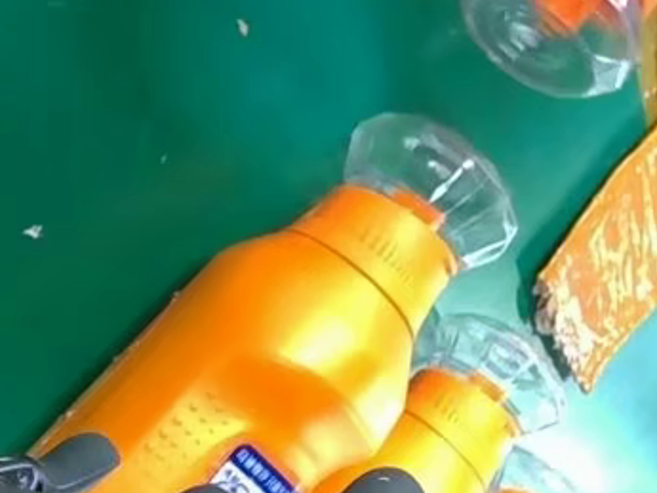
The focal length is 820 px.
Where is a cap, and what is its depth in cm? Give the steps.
Location: (414, 162)
Opposite edges: (413, 213), (465, 142)
Size in pixels = √((465 − 413)² + (213 − 142)²) = 88 px
True size ≈ 2.7 cm
Distance = focal length × true size / size in pixels = 820 × 2.7 / 88 = 25.2 cm
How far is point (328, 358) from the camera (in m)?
0.23
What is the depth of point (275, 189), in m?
0.29
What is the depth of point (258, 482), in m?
0.23
